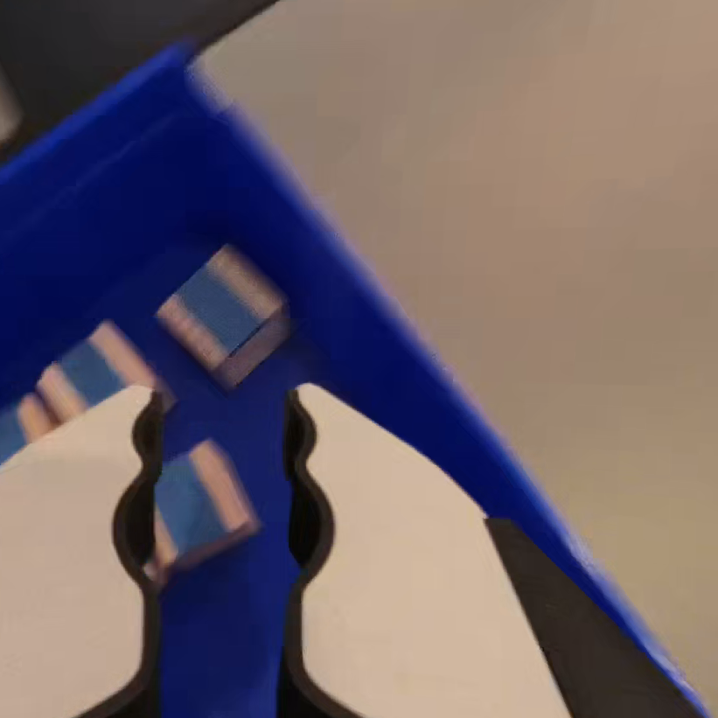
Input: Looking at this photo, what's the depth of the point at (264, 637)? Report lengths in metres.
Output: approx. 0.302 metres
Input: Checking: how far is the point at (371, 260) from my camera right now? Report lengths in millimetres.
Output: approx. 353 millimetres
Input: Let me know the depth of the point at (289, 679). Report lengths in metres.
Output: approx. 0.069 metres
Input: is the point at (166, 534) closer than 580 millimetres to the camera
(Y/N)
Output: Y
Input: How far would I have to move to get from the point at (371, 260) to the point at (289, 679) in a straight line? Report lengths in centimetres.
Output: approx. 29.5 centimetres
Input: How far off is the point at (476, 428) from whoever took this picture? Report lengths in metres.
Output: approx. 0.227 metres
